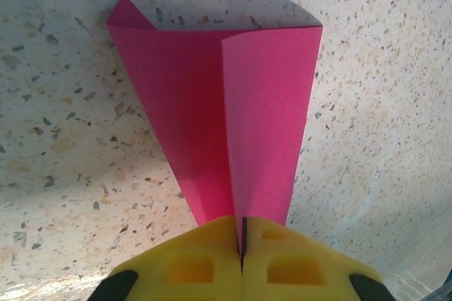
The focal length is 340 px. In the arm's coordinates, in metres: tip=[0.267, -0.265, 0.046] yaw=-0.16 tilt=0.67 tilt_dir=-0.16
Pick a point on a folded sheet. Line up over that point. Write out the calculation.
Folded sheet: pixel (222, 113)
Going straight down, the gripper lands at: (193, 185)
Error right in the picture ≈ 0.010 m
Error up in the picture ≈ 0.026 m
Picture right, in the arm's axes = (cos(yaw), sin(yaw)) = (cos(-0.16), sin(-0.16)) = (0.987, -0.159)
Picture up, in the arm's axes = (-sin(yaw), cos(yaw)) = (0.159, 0.987)
Move = error right × picture right + error up × picture up = 0.010 × (0.987, -0.159) + 0.026 × (0.159, 0.987) = (0.014, 0.024) m
Goal = tip + move = (0.267, -0.265) + (0.014, 0.024) = (0.281, -0.241) m
Length of the move = √(0.014² + 0.024²) = 0.028 m
Lined up to begin with (within 0.02 m)? 0.028 ≥ 0.02, so no
